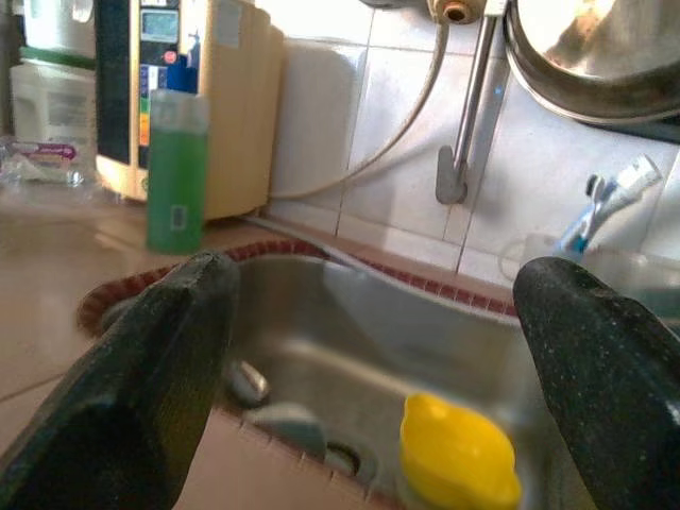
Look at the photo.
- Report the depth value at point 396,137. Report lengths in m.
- 0.538 meters
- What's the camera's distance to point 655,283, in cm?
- 38.5 centimeters
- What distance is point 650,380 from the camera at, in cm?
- 6.0 centimeters
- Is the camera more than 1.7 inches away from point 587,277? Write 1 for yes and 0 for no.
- 1
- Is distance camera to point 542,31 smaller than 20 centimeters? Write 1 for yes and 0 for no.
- 0
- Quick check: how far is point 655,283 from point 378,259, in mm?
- 301 millimeters
